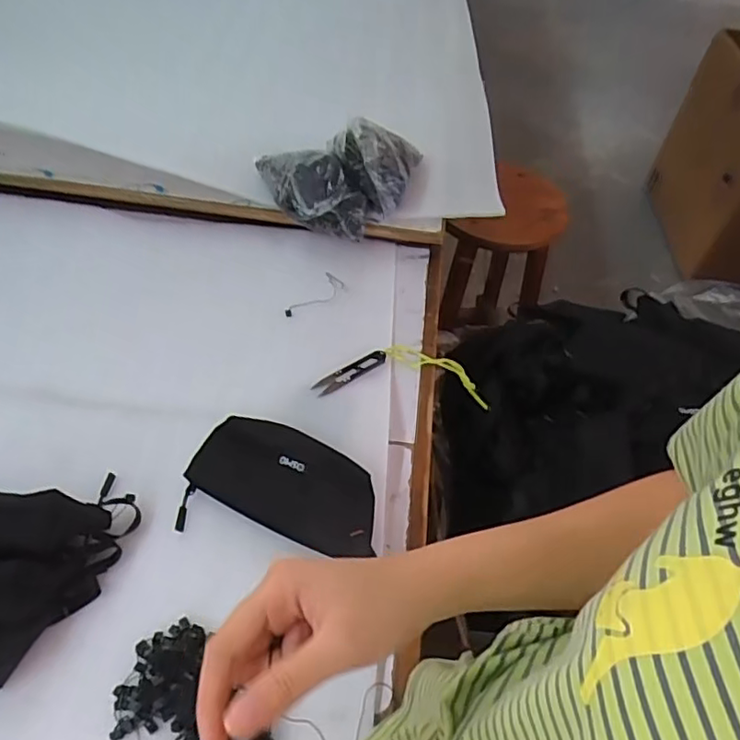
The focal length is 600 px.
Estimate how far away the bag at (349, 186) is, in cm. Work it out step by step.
Edges: (281, 209), (421, 153)
Real span ≈ 20.3 cm
Apparent span = √((421 − 281)² + (209 − 153)²) = 151 px
Depth = focal length × real span / apparent span = 600 × 20.3 / 151 = 80.7 cm
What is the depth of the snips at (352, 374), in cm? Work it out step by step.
Edges: (313, 390), (383, 350)
Real span ≈ 9.3 cm
Apparent span = √((383 − 313)² + (390 − 350)²) = 81 px
Depth = focal length × real span / apparent span = 600 × 9.3 / 81 = 68.9 cm
